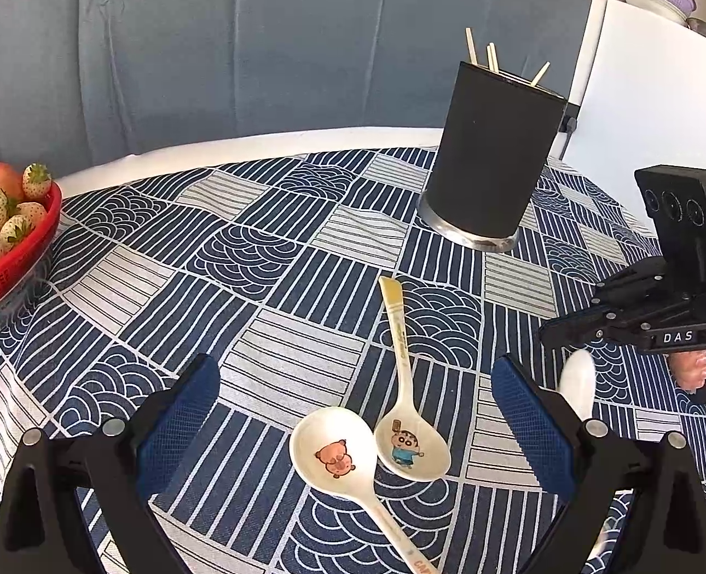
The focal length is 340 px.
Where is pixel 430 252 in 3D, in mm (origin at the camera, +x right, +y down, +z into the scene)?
(69, -30, 291)

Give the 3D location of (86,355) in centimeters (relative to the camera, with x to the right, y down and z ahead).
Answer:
(-17.2, 4.8, 16.5)

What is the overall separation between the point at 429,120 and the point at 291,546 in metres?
0.602

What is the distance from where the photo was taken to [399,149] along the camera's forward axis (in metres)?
0.452

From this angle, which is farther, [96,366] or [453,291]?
[453,291]

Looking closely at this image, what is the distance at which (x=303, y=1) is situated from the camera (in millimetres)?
305

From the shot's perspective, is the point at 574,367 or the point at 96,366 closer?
the point at 96,366

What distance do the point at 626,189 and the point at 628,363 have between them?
0.693m

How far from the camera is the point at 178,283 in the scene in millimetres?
224

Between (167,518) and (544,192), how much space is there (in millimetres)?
572

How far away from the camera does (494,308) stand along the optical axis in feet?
0.821

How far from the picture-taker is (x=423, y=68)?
445mm

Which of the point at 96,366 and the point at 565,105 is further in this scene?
the point at 565,105

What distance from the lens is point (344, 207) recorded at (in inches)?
12.82

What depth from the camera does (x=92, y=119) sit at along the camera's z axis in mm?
287

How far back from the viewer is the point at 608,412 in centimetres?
18.5

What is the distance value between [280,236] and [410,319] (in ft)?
0.423

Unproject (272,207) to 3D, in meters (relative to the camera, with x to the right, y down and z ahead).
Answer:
(-0.077, -0.076, 0.310)

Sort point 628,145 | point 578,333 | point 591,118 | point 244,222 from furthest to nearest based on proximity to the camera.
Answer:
1. point 591,118
2. point 628,145
3. point 244,222
4. point 578,333

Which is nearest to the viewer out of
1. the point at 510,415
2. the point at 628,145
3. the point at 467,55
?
the point at 510,415

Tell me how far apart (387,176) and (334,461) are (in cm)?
33.0

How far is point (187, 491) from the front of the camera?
0.129 m
